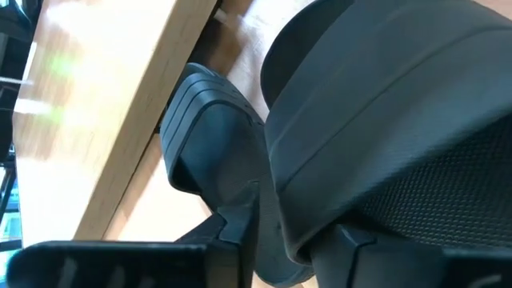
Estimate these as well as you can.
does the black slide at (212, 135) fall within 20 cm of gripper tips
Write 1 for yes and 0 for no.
1
